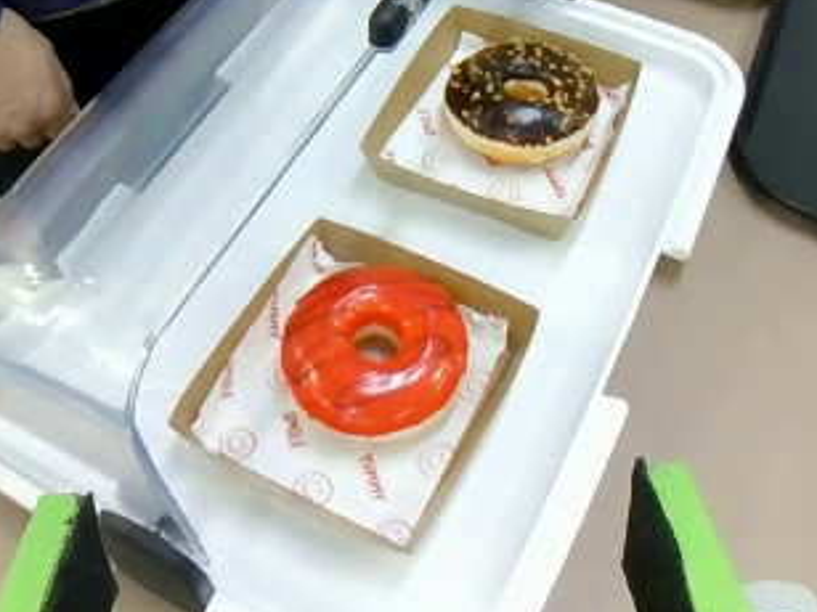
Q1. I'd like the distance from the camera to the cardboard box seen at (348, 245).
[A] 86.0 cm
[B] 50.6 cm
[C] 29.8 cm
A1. B

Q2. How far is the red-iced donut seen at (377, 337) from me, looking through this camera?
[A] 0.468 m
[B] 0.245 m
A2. A

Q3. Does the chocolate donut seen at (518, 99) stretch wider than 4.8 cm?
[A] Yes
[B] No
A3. A

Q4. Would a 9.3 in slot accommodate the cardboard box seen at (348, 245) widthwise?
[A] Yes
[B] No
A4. A

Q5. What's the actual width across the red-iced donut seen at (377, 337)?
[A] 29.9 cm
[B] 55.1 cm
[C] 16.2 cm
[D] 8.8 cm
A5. D

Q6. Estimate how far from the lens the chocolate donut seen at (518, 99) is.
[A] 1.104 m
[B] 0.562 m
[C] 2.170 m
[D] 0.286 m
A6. B

